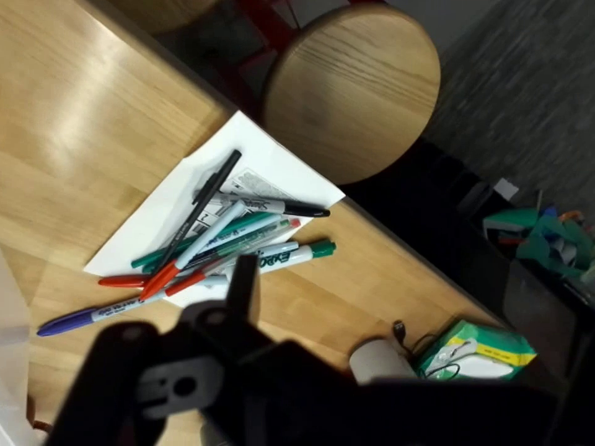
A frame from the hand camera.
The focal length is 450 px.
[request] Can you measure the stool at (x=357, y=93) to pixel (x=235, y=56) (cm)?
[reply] About 61.0 cm apart.
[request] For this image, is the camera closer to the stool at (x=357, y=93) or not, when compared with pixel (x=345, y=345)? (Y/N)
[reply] N
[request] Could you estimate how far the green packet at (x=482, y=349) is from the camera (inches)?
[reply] 26.9 in, roughly.
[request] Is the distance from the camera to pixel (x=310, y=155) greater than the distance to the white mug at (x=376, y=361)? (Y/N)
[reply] Y
